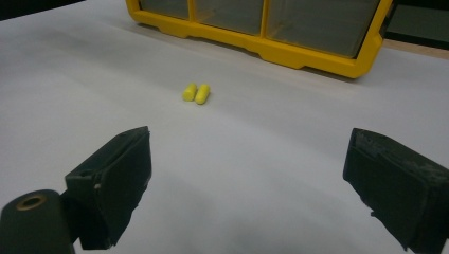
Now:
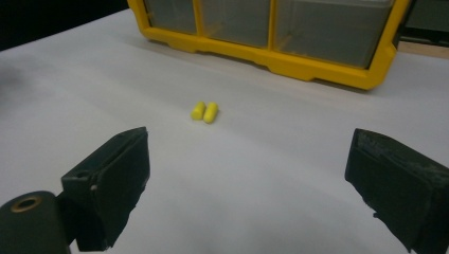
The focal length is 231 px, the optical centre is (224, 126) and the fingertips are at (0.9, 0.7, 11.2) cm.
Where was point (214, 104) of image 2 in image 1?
[206, 86]
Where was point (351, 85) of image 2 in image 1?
[338, 73]
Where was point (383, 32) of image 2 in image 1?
[371, 23]
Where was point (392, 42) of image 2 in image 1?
[379, 33]
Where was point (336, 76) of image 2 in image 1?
[325, 65]
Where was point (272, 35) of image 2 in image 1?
[265, 23]
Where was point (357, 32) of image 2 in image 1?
[347, 22]
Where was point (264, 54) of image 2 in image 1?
[256, 41]
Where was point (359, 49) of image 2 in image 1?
[348, 40]
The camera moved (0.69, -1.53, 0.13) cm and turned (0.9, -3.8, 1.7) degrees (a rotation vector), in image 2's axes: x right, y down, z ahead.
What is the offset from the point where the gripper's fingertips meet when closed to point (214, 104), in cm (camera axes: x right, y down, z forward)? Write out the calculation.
In image 1: (206, 86)
Lens distortion: small
Without the rotation = (206, 86) rotated by (-0.9, 3.8, -1.7) degrees = (220, 90)
Shift in y = 90 - 104 = -14 px
Pixels from centre = 90 - 126 = -36 px
Depth = (focal length * move down - pixels from centre * move ahead) / shift = (231 * (-1.53) - (-36) * 0.13) / (-14) = (-353.43 - (-4.68)) / (-14) = -348.75 / (-14) = 24.9 cm
Right of the camera = (x - centre x) * depth / focal length = (214 - 224) * 24.9 / 231 = -1.1 cm
Down from the camera = (y - centre y) * depth / focal length = (104 - 126) * 24.9 / 231 = -2.4 cm
Offset = (right, down, depth) - fingertips = (-1.1, -2.4, 24.9) - (0.9, 0.7, 11.2) = (-2.0, -3.1, 13.7) cm
If I closed now, would that point be between the fingertips? no
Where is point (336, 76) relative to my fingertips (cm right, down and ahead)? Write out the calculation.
In image 1: (325, 65)
Lens distortion: small, but the parallax is too slight for a reliable depth
Estimated depth ~ 26.6 cm
Right of the camera = (x - centre x) * depth / focal length = (336 - 224) * 26.6 / 231 = 12.9 cm
Down from the camera = (y - centre y) * depth / focal length = (76 - 126) * 26.6 / 231 = -5.8 cm
Offset = (right, down, depth) - fingertips = (12.9, -5.8, 26.6) - (0.9, 0.7, 11.2) = (12.0, -6.5, 15.4) cm
If I closed now, would that point be between the fingertips? no
